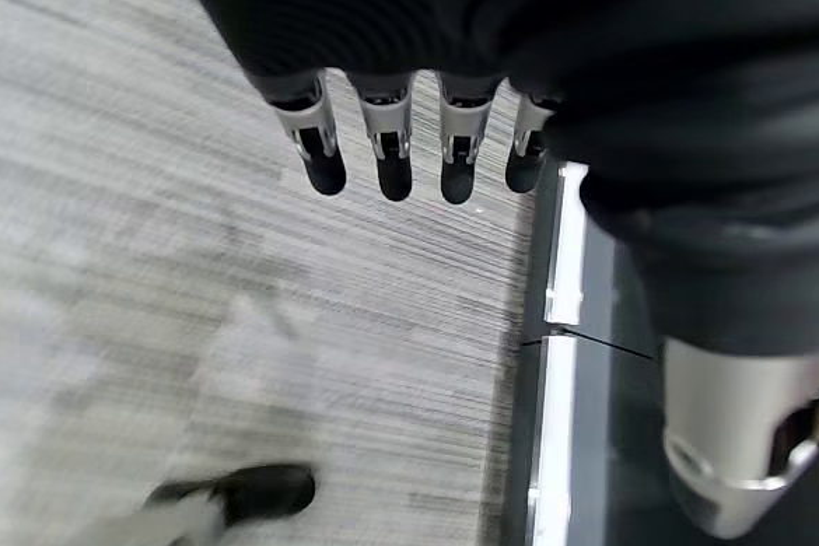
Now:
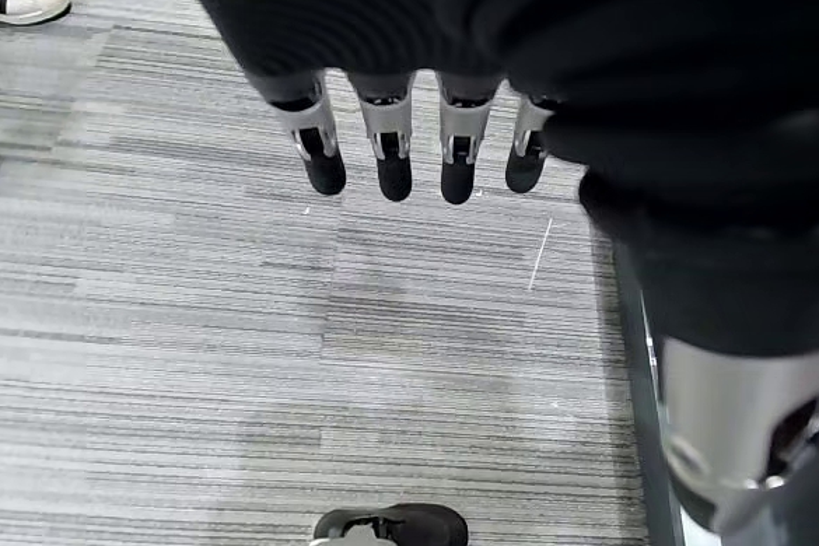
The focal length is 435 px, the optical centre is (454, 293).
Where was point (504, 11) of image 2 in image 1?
on the gripper
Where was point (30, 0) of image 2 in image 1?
out of view
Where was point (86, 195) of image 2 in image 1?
out of view
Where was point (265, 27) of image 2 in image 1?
on the gripper
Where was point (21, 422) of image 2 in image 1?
out of view
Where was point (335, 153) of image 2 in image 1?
on the gripper
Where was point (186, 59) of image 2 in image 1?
out of view
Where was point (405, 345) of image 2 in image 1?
hidden
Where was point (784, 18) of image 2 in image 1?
on the gripper
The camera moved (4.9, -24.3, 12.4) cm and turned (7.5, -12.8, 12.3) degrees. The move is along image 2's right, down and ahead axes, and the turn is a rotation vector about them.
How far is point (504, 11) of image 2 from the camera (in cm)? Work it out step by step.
Same point in image 1: it moves with the camera, so can't triangulate
Estimated depth ≈ 5.4 cm
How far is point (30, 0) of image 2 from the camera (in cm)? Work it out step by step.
Same point in image 1: out of view, so can't triangulate
Estimated depth ≈ 75.8 cm
